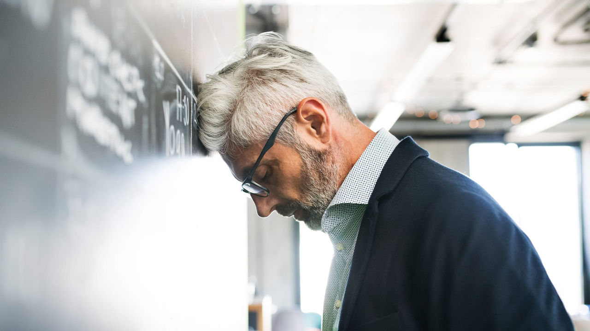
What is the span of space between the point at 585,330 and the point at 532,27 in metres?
3.38

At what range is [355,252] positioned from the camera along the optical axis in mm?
1036

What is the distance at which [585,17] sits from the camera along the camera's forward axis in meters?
4.53

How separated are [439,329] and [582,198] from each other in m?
9.62

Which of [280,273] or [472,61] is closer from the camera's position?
[472,61]

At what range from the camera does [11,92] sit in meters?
0.30

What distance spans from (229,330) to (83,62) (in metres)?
1.36

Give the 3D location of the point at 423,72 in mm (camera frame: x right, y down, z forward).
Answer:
(1229, -887, 4605)

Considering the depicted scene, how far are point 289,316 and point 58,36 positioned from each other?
643cm

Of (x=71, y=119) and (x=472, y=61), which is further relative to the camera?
(x=472, y=61)

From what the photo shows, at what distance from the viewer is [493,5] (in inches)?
166

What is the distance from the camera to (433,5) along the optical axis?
13.4 ft

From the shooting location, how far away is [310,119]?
1185 mm

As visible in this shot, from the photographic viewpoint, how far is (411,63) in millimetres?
5648

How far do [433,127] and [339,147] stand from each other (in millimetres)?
7872

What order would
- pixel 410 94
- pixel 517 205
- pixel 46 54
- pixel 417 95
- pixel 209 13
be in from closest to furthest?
pixel 46 54 < pixel 209 13 < pixel 410 94 < pixel 417 95 < pixel 517 205

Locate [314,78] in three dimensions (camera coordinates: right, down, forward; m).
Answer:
(0.05, -0.22, 1.22)

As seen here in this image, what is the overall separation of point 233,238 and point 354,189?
0.77 meters

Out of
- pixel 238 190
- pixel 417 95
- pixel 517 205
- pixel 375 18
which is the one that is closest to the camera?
pixel 238 190

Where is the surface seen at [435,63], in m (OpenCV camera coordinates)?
(1.27, -0.92, 4.34)

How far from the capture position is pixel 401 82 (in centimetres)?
578

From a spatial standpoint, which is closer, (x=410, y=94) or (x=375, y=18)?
(x=375, y=18)

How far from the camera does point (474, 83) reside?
6625 mm
